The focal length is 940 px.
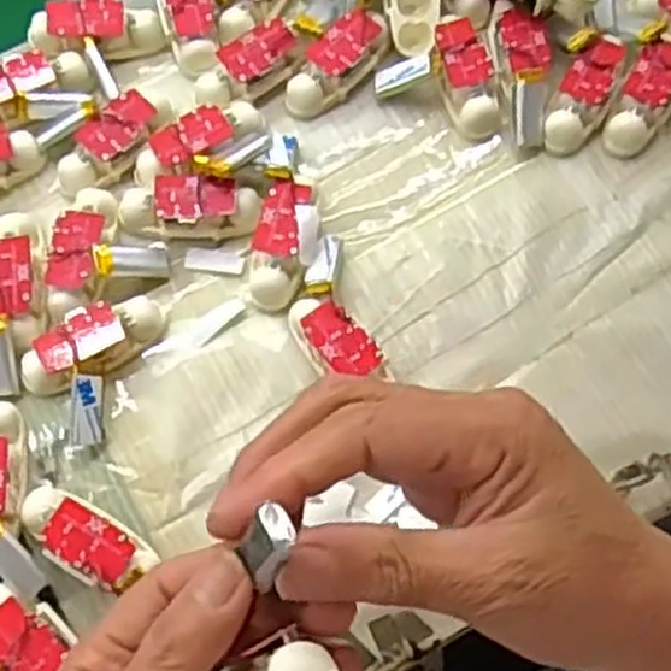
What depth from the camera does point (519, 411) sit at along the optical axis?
0.260 meters

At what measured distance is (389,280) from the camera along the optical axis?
41.8 cm

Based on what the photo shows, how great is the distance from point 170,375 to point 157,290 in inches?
1.60

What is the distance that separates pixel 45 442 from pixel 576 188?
0.263 meters

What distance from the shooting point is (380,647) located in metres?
0.365

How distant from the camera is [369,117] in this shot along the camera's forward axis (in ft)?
1.476

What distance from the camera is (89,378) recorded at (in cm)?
38.7

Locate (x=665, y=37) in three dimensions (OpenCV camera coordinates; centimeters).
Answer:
(15.5, -14.0, 44.8)

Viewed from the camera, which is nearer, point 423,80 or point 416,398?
point 416,398

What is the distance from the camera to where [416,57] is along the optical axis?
1.442ft

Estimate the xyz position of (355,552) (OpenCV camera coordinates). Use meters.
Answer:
(0.005, 0.056, 0.242)

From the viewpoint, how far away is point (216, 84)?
0.441 m

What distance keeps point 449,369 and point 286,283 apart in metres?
0.080

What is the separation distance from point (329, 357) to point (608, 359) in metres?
0.120

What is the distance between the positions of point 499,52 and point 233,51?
12.5 centimetres

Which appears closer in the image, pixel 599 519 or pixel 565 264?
pixel 599 519

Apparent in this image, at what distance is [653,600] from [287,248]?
0.212 metres

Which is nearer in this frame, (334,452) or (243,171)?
(334,452)

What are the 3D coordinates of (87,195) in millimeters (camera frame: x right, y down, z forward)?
(-112, -63, 421)

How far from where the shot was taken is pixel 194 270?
1.390ft

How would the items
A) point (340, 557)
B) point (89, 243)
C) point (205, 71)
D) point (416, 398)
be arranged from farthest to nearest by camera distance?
point (205, 71), point (89, 243), point (416, 398), point (340, 557)

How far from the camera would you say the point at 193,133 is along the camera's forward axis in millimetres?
424

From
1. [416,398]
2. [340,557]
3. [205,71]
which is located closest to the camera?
[340,557]
